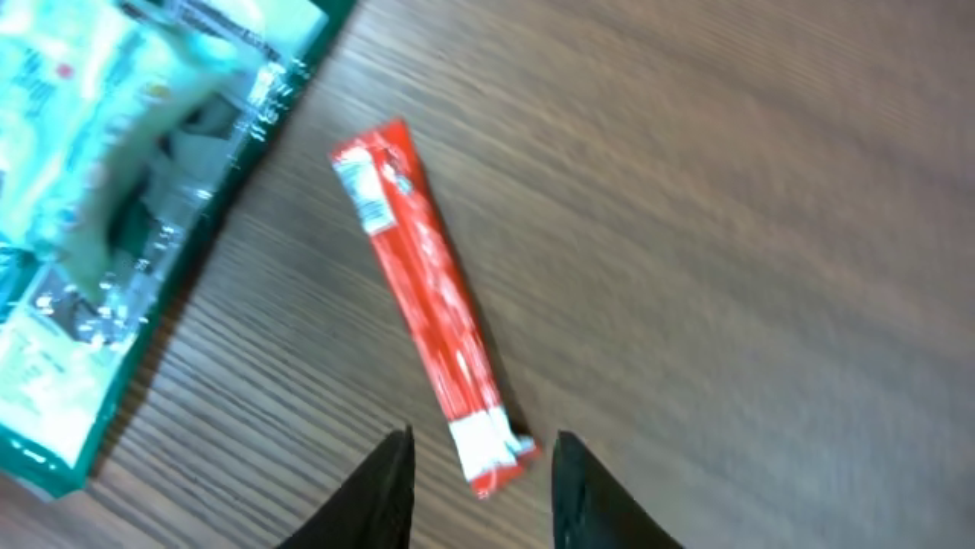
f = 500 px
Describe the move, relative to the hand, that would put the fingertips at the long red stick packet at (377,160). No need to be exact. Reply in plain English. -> In gripper coordinates, the offset from the fingertips to the long red stick packet at (377,160) is 43 mm to the left, 30 mm up and 127 mm forward.
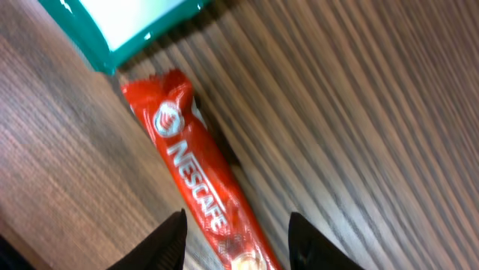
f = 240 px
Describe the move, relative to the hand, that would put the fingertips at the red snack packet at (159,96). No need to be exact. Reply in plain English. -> In gripper coordinates, the offset from the fingertips to the red snack packet at (159,96) is 34 mm to the left, 42 mm up and 31 mm forward.
